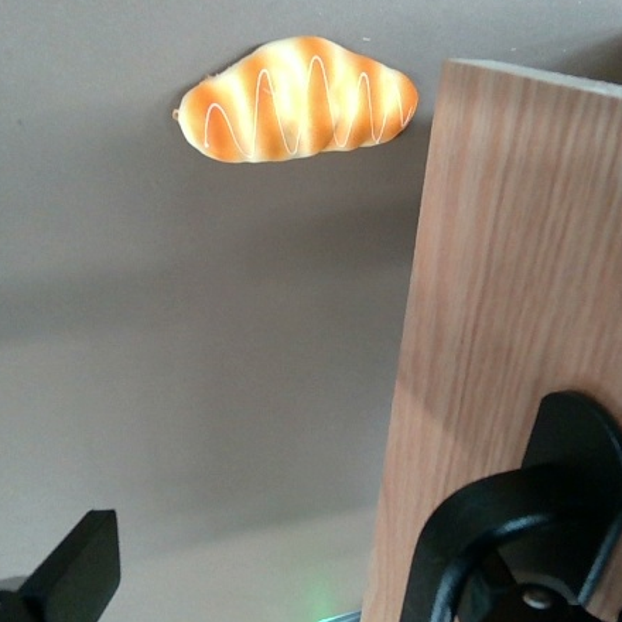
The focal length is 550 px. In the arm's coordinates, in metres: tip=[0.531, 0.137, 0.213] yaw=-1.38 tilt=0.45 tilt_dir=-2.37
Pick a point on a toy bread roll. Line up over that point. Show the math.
Toy bread roll: at (294, 99)
Spot straight below the gripper: (206, 228)
Gap right in the picture ≈ 0.051 m
Gap up in the picture ≈ 0.080 m
Picture right, in the arm's axes = (cos(yaw), sin(yaw)) = (cos(-1.38), sin(-1.38)) = (0.190, -0.982)
Picture up, in the arm's axes = (-sin(yaw), cos(yaw)) = (0.982, 0.190)
Move = gap right * picture right + gap up * picture up = 0.051 * (0.190, -0.982) + 0.080 * (0.982, 0.190) = (0.088, -0.035) m
Target = tip + move = (0.531, 0.137) + (0.088, -0.035) = (0.619, 0.102) m
Distance to move = sqrt(0.088^2 + (-0.035)^2) = 0.095 m
Lined up before the move (within 0.02 m)? 0.095 >= 0.02, so no
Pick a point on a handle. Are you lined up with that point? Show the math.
Handle: at (584, 448)
Spot straight below the gripper: (206, 228)
Gap right in the picture ≈ 0.069 m
Gap up in the picture ≈ 0.036 m (measured parallel to the ground, though from here the point appears below the landing spot)
Picture right, in the arm's axes = (cos(yaw), sin(yaw)) = (cos(-1.38), sin(-1.38)) = (0.190, -0.982)
Picture up, in the arm's axes = (-sin(yaw), cos(yaw)) = (0.982, 0.190)
Move = gap right * picture right + gap up * picture up = 0.069 * (0.190, -0.982) + 0.036 * (0.982, 0.190) = (0.048, -0.061) m
Target = tip + move = (0.531, 0.137) + (0.048, -0.061) = (0.579, 0.076) m
Distance to move = sqrt(0.048^2 + (-0.061)^2) = 0.078 m
Lined up (within 0.02 m)? 0.078 >= 0.02, so no
